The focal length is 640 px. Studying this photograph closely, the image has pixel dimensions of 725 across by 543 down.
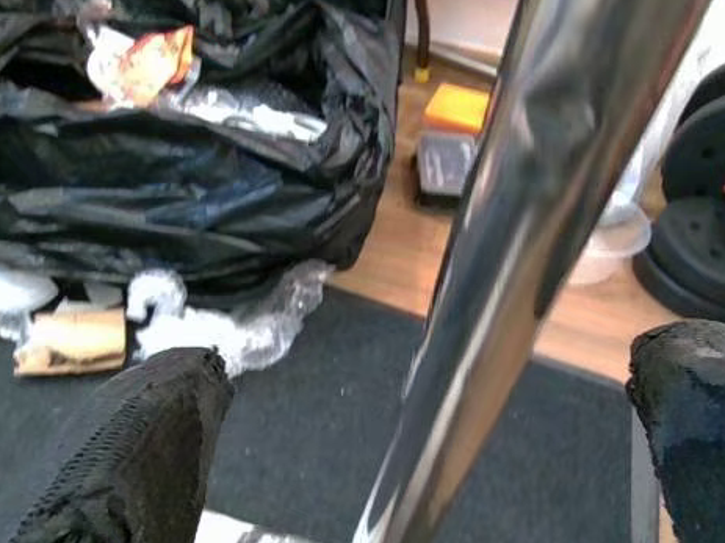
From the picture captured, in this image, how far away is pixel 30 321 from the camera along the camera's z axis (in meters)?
0.632

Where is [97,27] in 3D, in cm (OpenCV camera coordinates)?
(-32.2, -29.6, 78.7)

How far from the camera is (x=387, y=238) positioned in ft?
2.715

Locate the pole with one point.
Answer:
(547, 199)

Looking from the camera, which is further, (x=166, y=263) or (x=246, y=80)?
(x=246, y=80)

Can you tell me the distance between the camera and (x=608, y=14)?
0.097 meters

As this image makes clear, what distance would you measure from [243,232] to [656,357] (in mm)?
534

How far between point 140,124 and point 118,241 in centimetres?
11.7

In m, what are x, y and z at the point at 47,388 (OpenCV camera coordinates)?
(-0.295, 0.110, 0.591)

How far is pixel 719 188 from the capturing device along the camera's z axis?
876mm

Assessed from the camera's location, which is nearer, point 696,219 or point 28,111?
point 28,111

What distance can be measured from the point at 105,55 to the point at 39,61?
0.091 meters

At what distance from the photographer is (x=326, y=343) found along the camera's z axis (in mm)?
677

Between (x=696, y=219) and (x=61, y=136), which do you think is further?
(x=696, y=219)

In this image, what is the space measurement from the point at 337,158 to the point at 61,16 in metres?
0.414

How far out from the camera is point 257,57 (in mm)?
750

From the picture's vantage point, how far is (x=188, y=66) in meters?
0.746

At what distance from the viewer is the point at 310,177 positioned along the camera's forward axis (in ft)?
1.853
